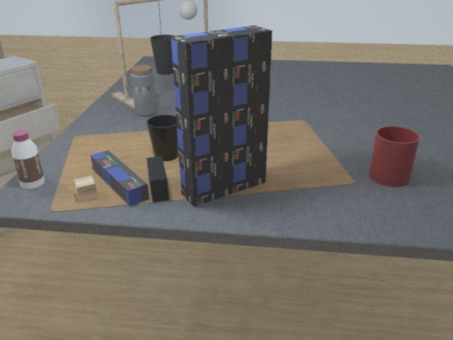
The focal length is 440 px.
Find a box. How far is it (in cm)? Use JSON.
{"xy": [120, 178], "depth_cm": 91.3}
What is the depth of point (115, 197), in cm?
91.9
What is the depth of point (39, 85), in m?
1.939
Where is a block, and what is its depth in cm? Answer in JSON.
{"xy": [85, 188], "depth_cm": 89.4}
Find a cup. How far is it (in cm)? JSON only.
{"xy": [163, 136], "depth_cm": 101.3}
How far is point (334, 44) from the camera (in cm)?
506.1
